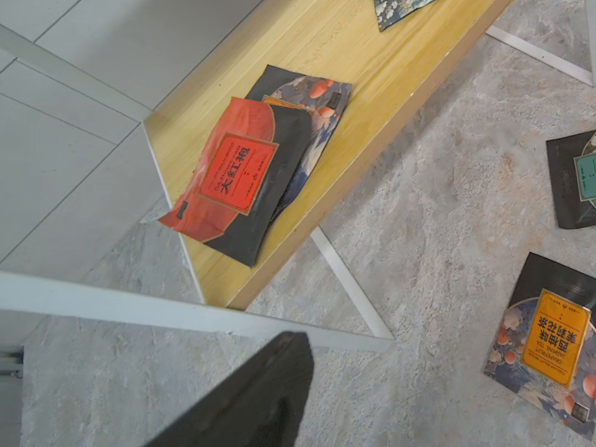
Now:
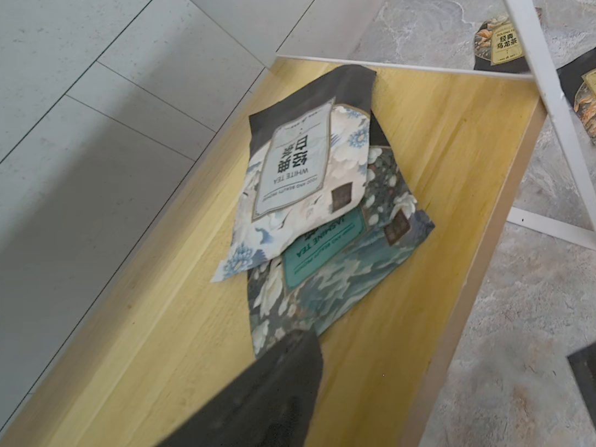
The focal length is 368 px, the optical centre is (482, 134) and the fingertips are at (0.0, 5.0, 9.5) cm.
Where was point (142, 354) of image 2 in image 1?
[302, 18]
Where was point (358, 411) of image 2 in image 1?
[427, 43]
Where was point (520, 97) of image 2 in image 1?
out of view
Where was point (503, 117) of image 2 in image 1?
out of view
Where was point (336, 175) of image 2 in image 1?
out of view
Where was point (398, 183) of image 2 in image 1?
out of view
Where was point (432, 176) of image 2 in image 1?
out of view
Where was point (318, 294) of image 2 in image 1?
out of view
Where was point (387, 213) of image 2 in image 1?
out of view
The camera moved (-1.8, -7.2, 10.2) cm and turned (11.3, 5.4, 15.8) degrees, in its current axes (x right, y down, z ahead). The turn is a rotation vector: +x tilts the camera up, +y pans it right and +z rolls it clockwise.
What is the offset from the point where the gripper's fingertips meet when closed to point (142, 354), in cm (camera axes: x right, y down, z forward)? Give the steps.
Same point in image 1: (302, 18)
Lens distortion: small, but non-square pixels can throw off triangulation
Depth ≈ 14.9 cm
Right of the camera ≈ -13.8 cm
Down from the camera ≈ 8.3 cm
Offset = (right, down, depth) - fingertips = (-13.8, 8.3, 14.9) - (0.0, 5.0, 9.5) = (-13.8, 3.3, 5.4) cm
Between the fingers? no
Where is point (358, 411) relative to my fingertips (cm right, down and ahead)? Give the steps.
Same point in image 1: (427, 43)
Lens distortion: small, but non-square pixels can throw off triangulation
Depth ≈ 10.0 cm
Right of the camera ≈ -3.3 cm
Down from the camera ≈ 7.0 cm
Offset = (right, down, depth) - fingertips = (-3.3, 7.0, 10.0) - (0.0, 5.0, 9.5) = (-3.3, 2.0, 0.5) cm
Between the fingers? no
